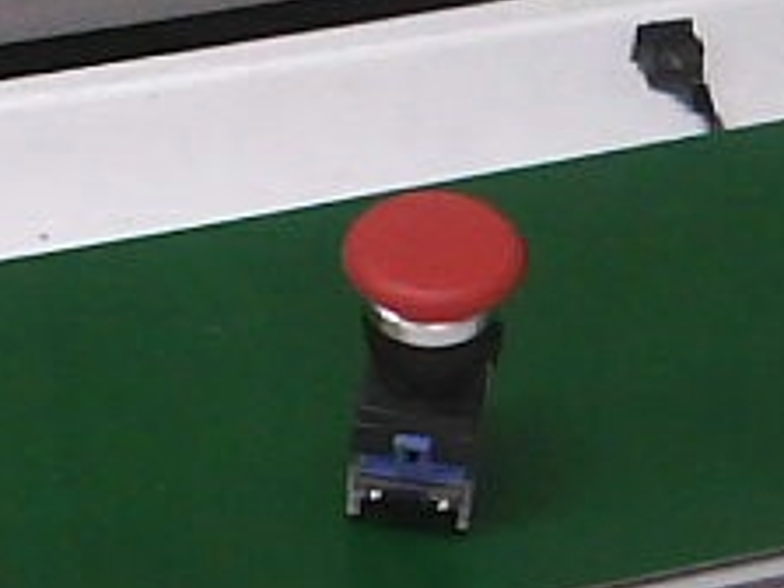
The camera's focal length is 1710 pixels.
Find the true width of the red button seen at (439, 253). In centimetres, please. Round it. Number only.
4

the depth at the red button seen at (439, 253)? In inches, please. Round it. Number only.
14

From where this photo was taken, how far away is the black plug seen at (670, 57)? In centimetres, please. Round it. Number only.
62

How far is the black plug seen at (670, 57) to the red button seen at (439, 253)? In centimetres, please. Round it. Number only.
31

